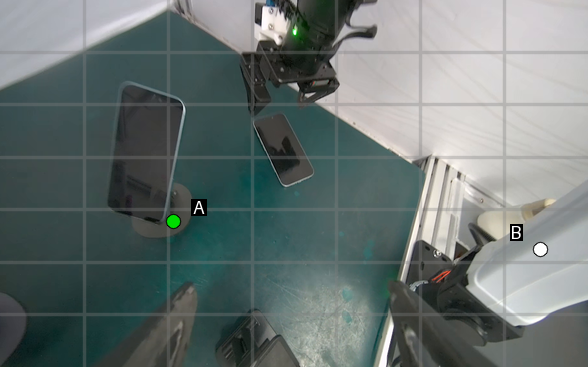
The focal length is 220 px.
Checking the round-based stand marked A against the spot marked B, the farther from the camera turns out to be the round-based stand marked A.
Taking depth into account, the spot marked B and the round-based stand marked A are 42 cm apart.
